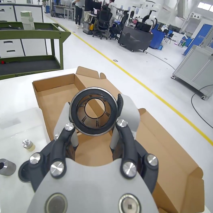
Question: distance from camera to the spot at (37, 54)?
Answer: 1.50 m

Question: I'd like to know the distance between the green cart @ (18, 34) and the spot at (37, 54).
Answer: 1.21 m

Question: Compute the depth of the green cart @ (18, 34) in camera coordinates.
Answer: 0.53 m

Question: How far away from the viewer does the spot at (160, 70) sit?
Answer: 2.83 m

Question: Range to the spot at (101, 13)?
Answer: 3.12 m

